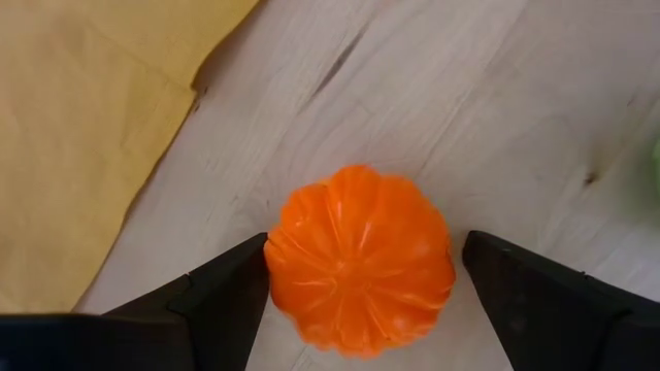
State the lateral offset of the orange pumpkin at [360, 259] with respect to the gripper tips. Use cm.
left: 0.4 centimeters

